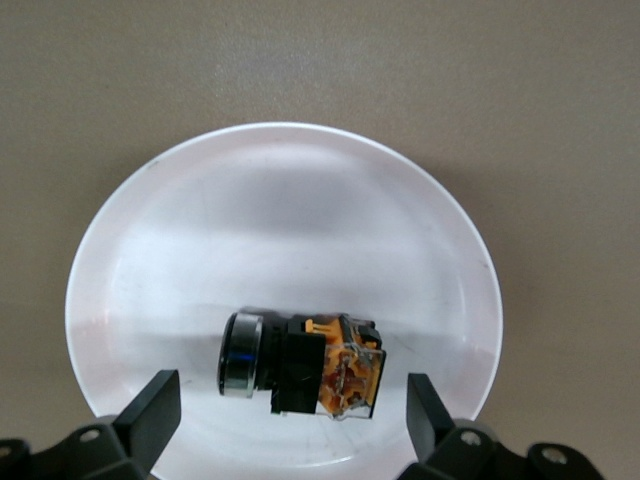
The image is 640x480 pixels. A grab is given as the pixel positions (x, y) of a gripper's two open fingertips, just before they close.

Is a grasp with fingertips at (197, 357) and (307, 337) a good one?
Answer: No

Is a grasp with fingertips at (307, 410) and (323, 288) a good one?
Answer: Yes

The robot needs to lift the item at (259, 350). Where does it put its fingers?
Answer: [[211, 407], [314, 262]]

